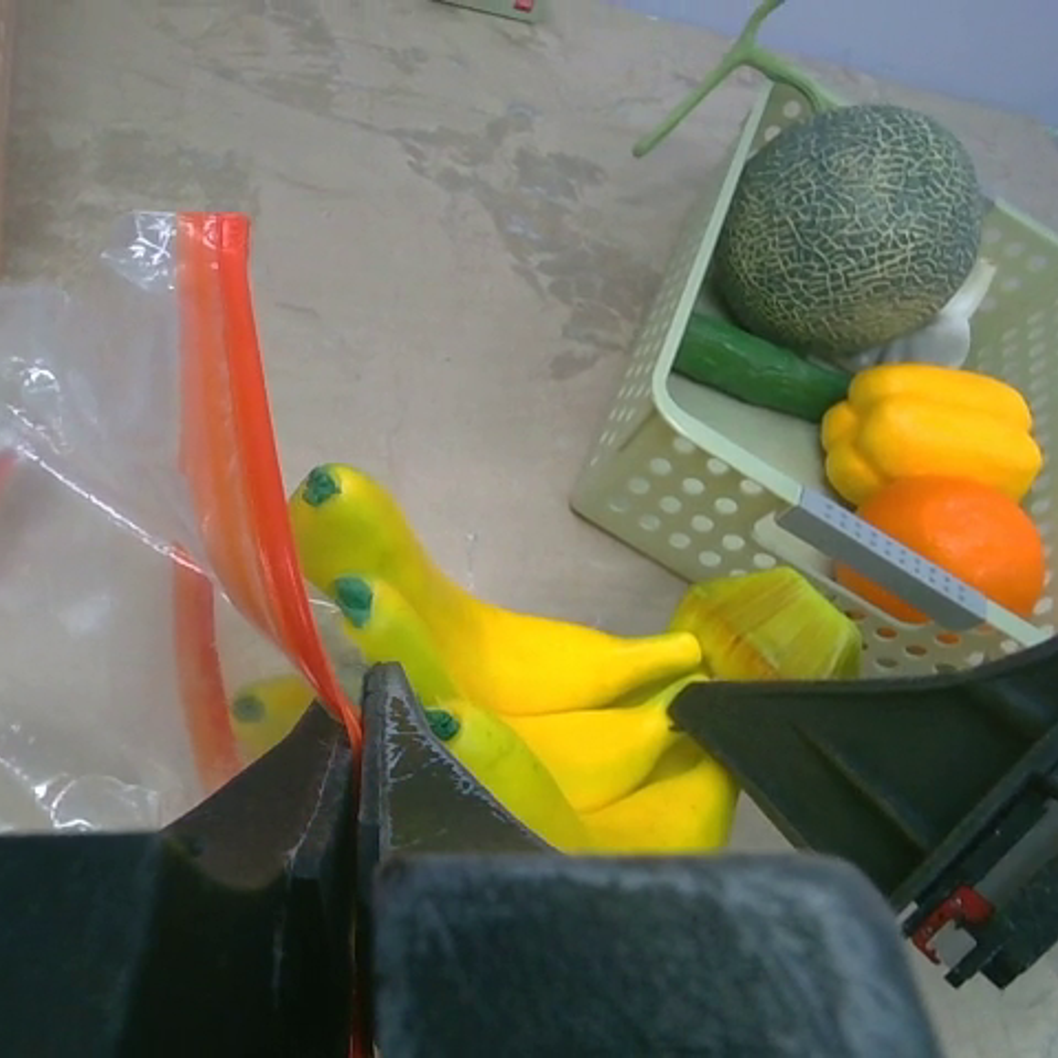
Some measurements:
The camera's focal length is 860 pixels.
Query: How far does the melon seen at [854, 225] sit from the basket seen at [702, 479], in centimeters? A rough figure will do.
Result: 15
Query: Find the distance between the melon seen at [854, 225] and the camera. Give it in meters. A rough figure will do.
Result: 0.36
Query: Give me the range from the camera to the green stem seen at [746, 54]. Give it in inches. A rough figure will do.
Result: 17
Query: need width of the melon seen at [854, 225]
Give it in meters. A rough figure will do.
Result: 0.11
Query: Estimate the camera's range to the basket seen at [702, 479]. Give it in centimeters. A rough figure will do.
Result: 31
